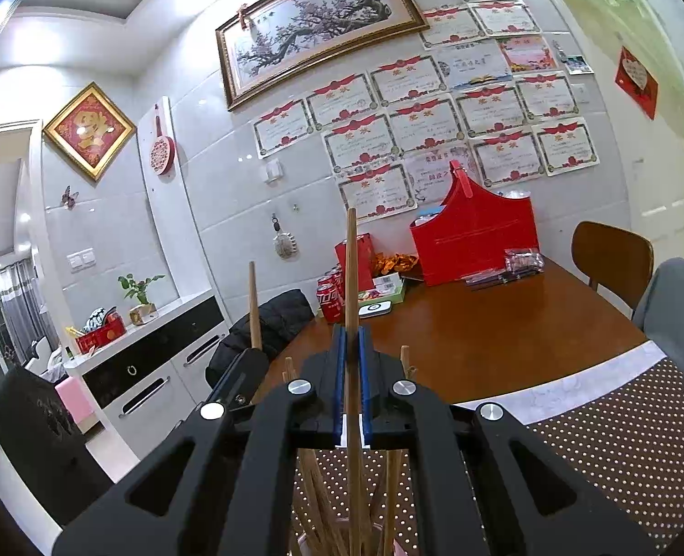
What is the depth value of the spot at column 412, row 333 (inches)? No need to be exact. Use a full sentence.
The estimated depth of the spot at column 412, row 333 from the camera is 25 inches.
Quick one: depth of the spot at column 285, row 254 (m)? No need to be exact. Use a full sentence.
The spot at column 285, row 254 has a depth from the camera of 1.25 metres.
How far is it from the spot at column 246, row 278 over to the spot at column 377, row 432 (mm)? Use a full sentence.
From the spot at column 246, row 278 to the spot at column 377, row 432 it is 1390 millimetres.
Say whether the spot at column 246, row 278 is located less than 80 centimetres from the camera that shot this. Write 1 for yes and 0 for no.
0
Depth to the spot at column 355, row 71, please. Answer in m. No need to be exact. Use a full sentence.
Along the camera's viewing axis, the spot at column 355, row 71 is 0.91 metres out.
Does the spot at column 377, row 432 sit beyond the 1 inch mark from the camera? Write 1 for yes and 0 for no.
1
